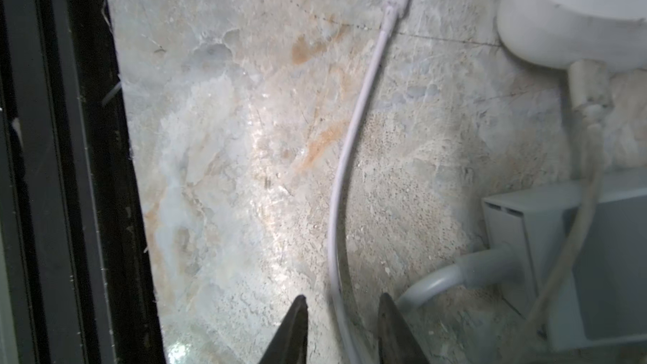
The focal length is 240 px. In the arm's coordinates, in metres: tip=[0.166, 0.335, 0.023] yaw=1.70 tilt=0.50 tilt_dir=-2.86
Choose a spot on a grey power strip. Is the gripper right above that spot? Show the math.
Grey power strip: pixel (612, 307)
Where the gripper would land: (341, 288)
Offset right in the picture ≈ 0.087 m
Offset up in the picture ≈ 0.012 m, ignoring height (the point only appears below the landing spot because of the viewpoint)
Picture right, in the arm's axes = (cos(yaw), sin(yaw)) = (cos(1.70), sin(1.70)) = (-0.129, 0.992)
Picture up, in the arm's axes = (-sin(yaw), cos(yaw)) = (-0.992, -0.129)
Move = offset right * picture right + offset up * picture up = 0.087 * (-0.129, 0.992) + 0.012 * (-0.992, -0.129) = (-0.023, 0.085) m
Target = tip + move = (0.166, 0.335) + (-0.023, 0.085) = (0.143, 0.420) m
Distance to move = sqrt((-0.023)^2 + 0.085^2) = 0.088 m
Lined up (within 0.02 m)? 0.088 >= 0.02, so no
